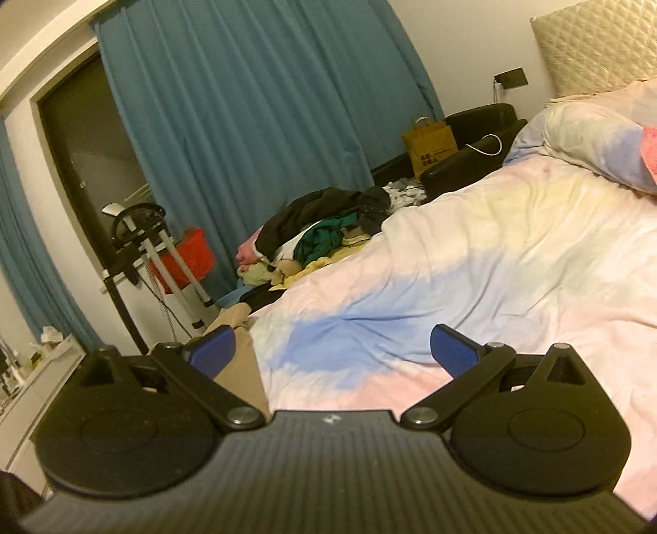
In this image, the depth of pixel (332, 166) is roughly 63.8 in.
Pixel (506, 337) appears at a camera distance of 12.2 in.
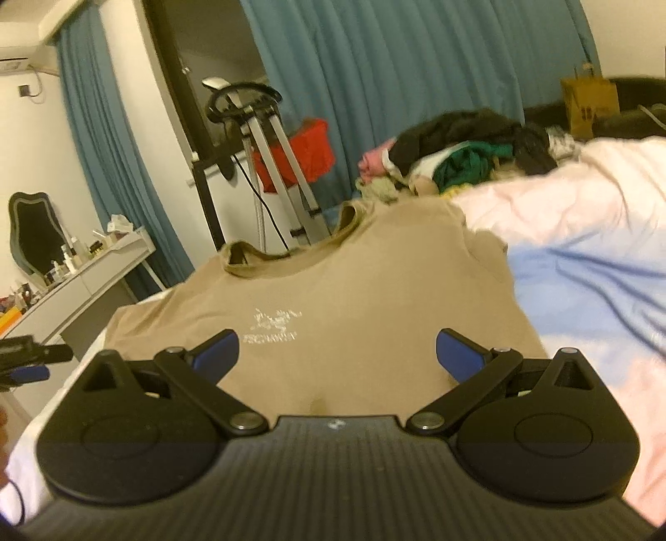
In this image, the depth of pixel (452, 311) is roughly 9.2 in.
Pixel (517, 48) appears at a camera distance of 40.9 in.
